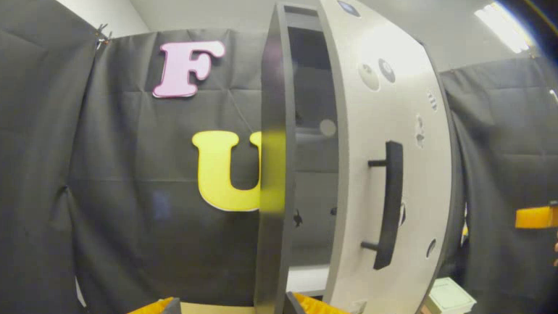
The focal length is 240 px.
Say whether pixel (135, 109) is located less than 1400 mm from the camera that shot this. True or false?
true
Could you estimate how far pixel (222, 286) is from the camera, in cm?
72.0 cm
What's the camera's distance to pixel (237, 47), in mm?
945 mm
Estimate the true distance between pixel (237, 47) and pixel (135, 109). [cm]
54.5 cm
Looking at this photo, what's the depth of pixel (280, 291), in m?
0.336 m
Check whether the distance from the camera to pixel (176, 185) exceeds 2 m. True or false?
false
